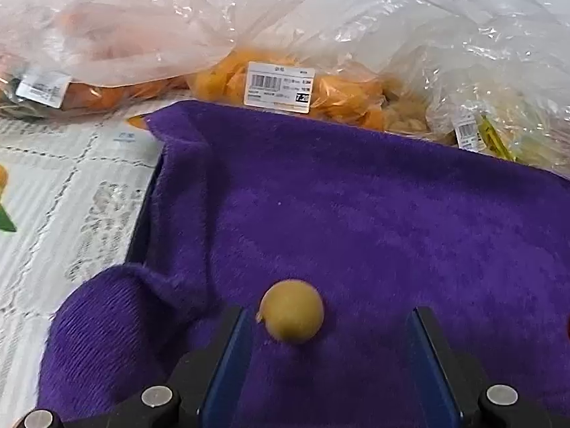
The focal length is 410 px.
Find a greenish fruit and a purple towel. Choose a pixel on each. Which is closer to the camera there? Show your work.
Greenish fruit: at (291, 310), depth: about 16.0 cm
Purple towel: at (403, 216), depth: about 26.8 cm
Depths: 16.0 < 26.8
Answer: greenish fruit
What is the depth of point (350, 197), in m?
0.270
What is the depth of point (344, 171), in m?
0.280
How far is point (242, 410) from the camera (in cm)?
14.4
